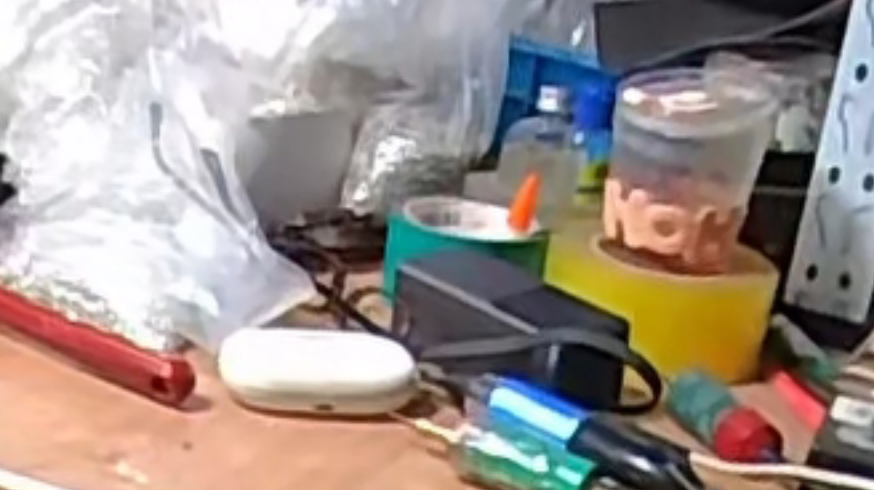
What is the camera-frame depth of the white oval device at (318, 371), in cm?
73.6
